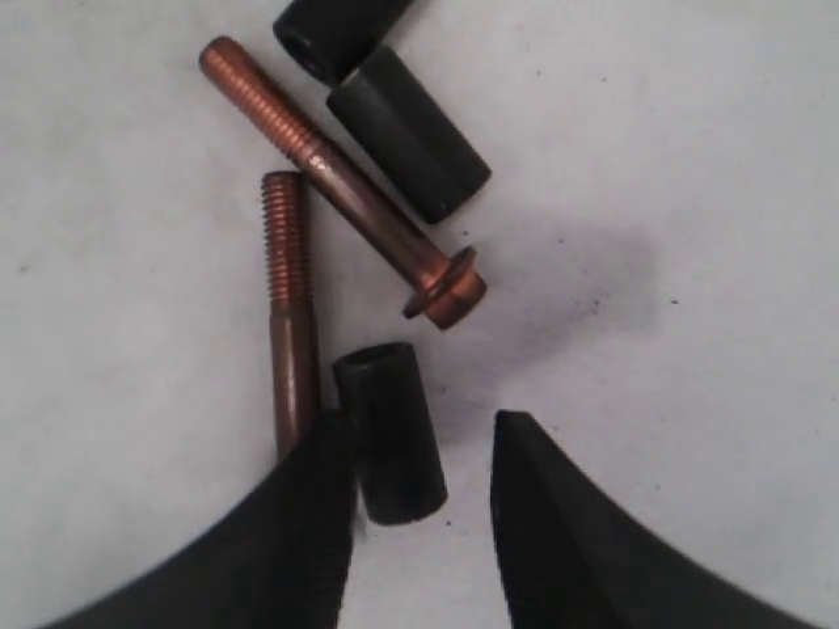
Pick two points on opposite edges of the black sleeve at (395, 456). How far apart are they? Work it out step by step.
True size ≈ 3.4 cm
Edge pixels: (370, 348), (411, 521)
Apparent size = √((411 - 370)² + (521 - 348)²) = 178 px
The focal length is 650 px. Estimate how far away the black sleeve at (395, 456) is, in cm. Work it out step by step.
Distance from the camera = focal length · true size / apparent size = 650 · 3.4 / 178 = 12.4 cm
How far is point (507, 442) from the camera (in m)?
0.104
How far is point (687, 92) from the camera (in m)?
0.163
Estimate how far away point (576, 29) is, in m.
0.158
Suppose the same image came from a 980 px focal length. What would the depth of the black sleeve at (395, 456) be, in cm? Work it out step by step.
Distance from the camera = focal length · true size / apparent size = 980 · 3.4 / 178 = 18.7 cm
